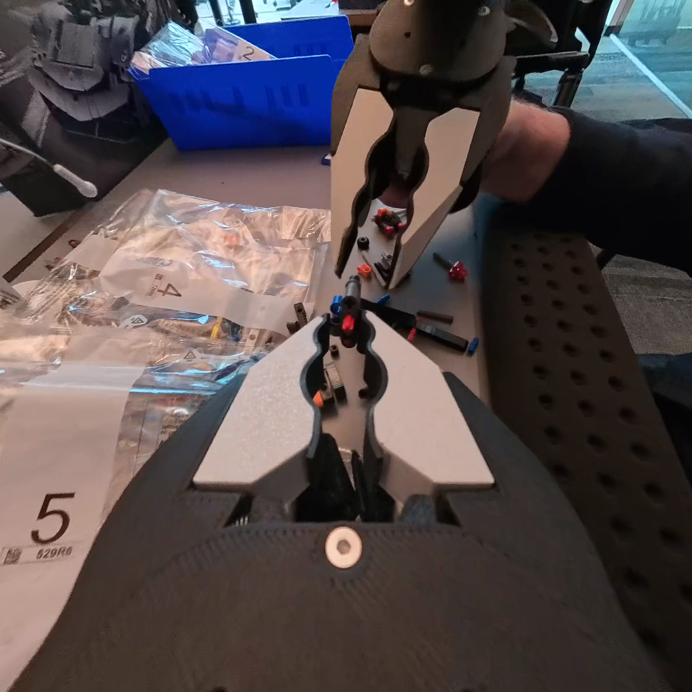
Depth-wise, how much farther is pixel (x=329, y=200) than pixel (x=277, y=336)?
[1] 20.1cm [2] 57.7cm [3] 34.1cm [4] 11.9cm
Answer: [4] 11.9cm
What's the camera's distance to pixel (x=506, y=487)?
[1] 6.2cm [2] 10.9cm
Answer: [1] 6.2cm
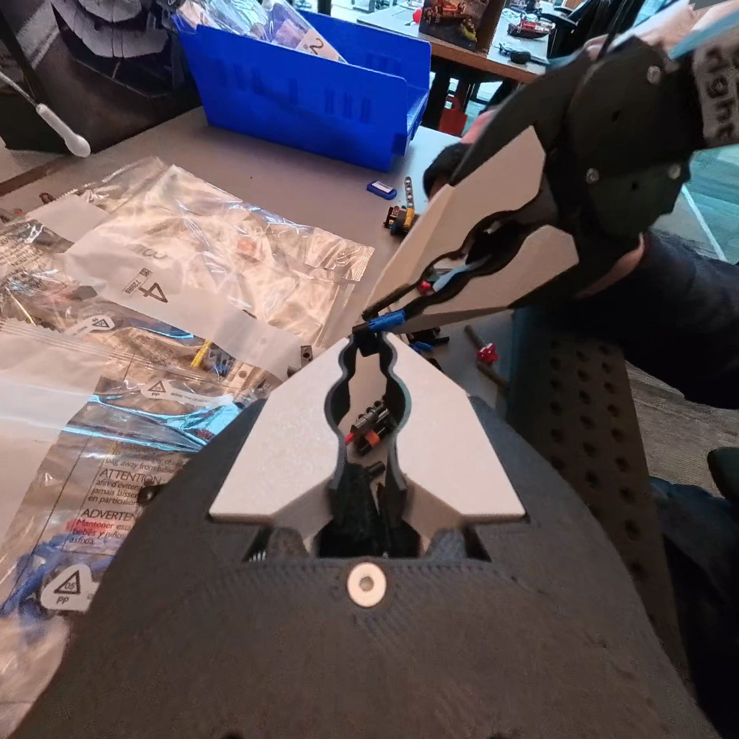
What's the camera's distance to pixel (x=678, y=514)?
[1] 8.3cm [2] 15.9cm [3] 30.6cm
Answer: [3] 30.6cm
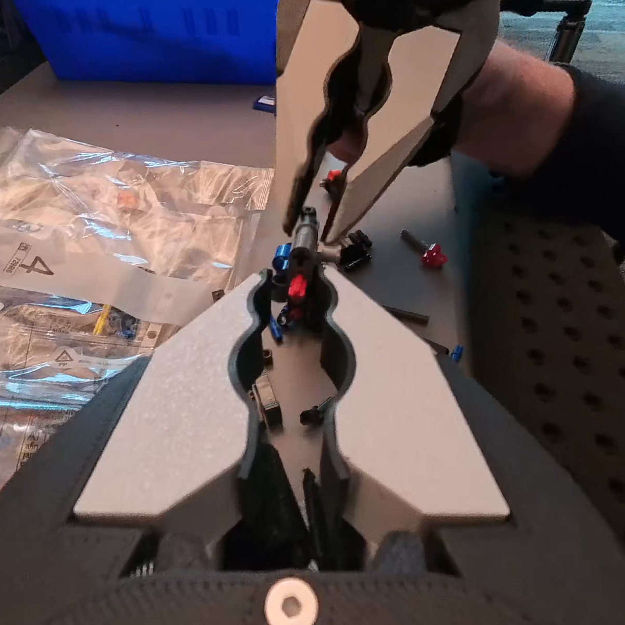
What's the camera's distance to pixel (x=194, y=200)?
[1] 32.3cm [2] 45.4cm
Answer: [1] 32.3cm
